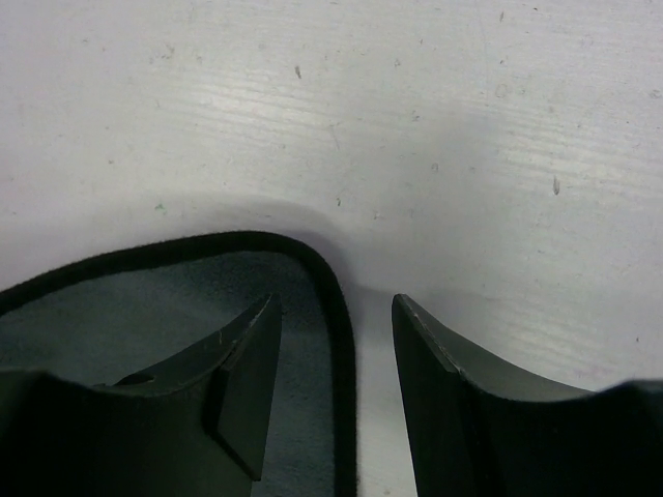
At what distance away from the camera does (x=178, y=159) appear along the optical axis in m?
0.182

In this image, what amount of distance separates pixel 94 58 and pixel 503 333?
0.701 ft

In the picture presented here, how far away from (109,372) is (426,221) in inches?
7.15

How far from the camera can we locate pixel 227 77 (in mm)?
168

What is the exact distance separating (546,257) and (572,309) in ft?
0.074

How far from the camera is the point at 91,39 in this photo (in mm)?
179

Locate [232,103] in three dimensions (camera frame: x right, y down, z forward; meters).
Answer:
(-0.045, -0.064, 0.169)

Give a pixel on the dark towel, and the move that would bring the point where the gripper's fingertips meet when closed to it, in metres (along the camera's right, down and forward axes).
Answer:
(124, 311), offset (-0.107, 0.010, 0.055)

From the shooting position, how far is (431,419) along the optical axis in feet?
0.290

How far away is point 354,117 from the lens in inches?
6.23

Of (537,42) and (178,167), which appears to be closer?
(537,42)

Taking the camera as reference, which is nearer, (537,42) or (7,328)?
(537,42)

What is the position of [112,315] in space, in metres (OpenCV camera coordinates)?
(-0.116, 0.031, 0.206)

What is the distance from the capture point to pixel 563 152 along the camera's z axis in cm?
14.3

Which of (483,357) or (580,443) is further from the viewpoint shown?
(483,357)

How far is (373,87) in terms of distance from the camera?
154mm

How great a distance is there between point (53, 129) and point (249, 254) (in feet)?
0.382

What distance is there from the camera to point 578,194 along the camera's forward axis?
145 mm
